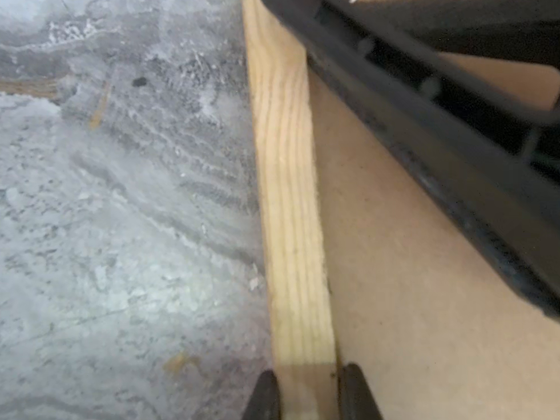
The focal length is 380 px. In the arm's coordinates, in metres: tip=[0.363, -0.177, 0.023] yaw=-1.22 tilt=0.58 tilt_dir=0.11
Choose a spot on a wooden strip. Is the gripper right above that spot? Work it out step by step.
Wooden strip: at (303, 339)
Going straight down, the gripper lands at: (307, 390)
Offset right in the picture ≈ -0.002 m
Offset up in the picture ≈ 0.013 m
Picture right, in the arm's axes = (cos(yaw), sin(yaw)) = (cos(-1.22), sin(-1.22)) = (0.344, -0.939)
Picture up, in the arm's axes = (-sin(yaw), cos(yaw)) = (0.939, 0.344)
Move = offset right · picture right + offset up · picture up = -0.002 · (0.344, -0.939) + 0.013 · (0.939, 0.344) = (0.012, 0.006) m
Goal = tip + move = (0.363, -0.177) + (0.012, 0.006) = (0.375, -0.171) m
Length of the move = √(0.012² + 0.006²) = 0.013 m
Lined up (within 0.02 m)? 0.013 < 0.02, so yes
